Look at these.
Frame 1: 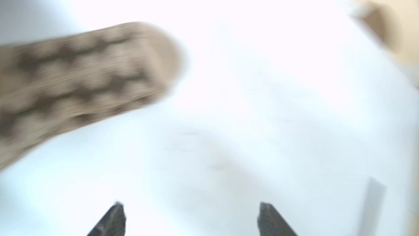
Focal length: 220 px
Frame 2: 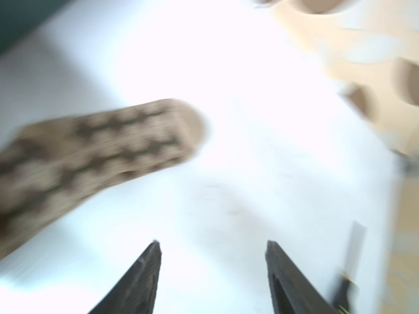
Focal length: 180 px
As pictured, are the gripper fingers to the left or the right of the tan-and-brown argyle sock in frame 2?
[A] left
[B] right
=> B
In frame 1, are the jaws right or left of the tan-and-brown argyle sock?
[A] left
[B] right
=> B
